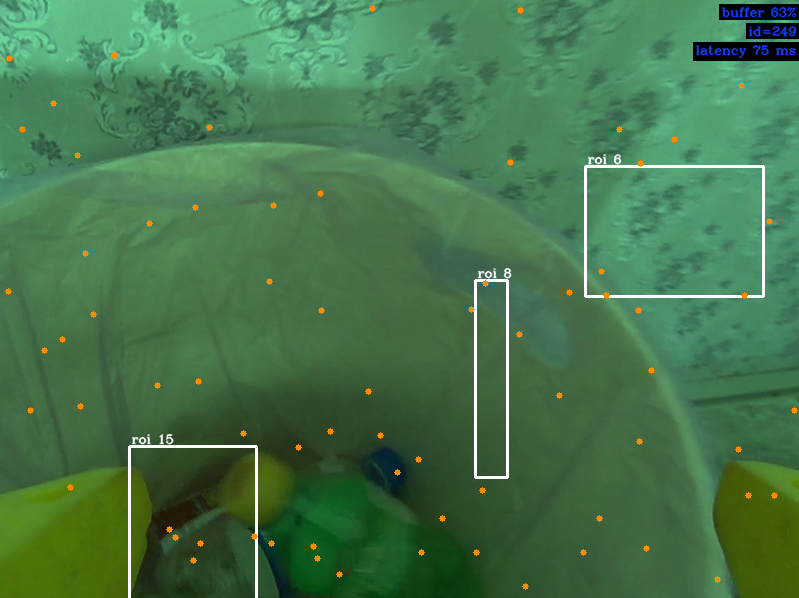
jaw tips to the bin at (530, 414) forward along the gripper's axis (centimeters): 14
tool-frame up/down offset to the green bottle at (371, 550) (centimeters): down: 19
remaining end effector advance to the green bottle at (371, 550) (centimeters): 14
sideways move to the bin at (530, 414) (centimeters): right: 5
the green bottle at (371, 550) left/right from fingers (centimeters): left: 3
